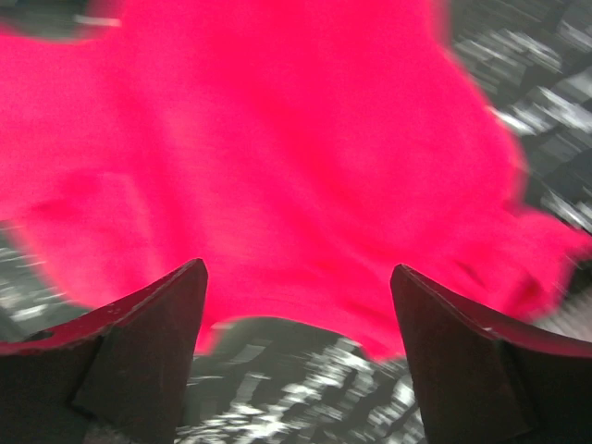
distance left right from fingers to the red cloth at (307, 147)? (Unit: cm)
right: 0.9 centimetres

What is the projected distance from the fingertips to the red cloth along the approach direction? (Unit: cm)
16.3 centimetres

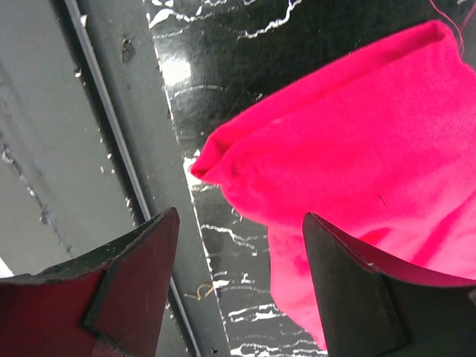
distance left right from fingers to the red cloth at (364, 145)? (Unit: cm)
right: 7.1 centimetres

What is the projected distance from the fingertips to the red cloth at (364, 145) along the approach direction? (Unit: cm)
3.7 centimetres

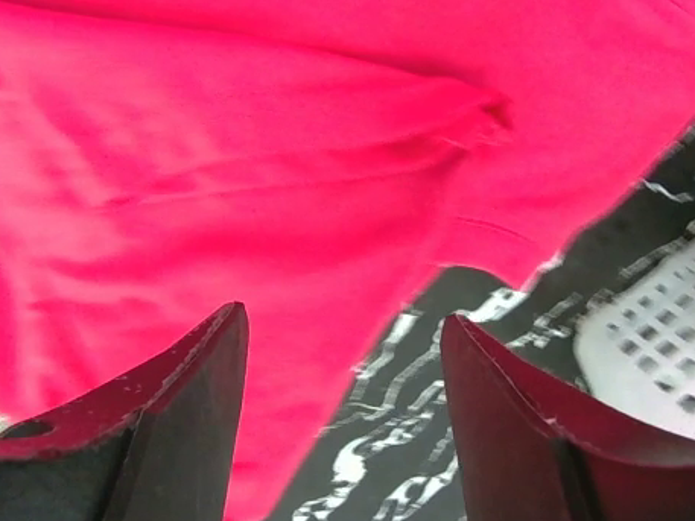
distance left right from fingers to the red t-shirt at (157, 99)? (Unit: cm)
left: 5.5 centimetres

What is the projected distance from the fingertips to the red t-shirt along the approach direction? (Unit: cm)
6.7 centimetres

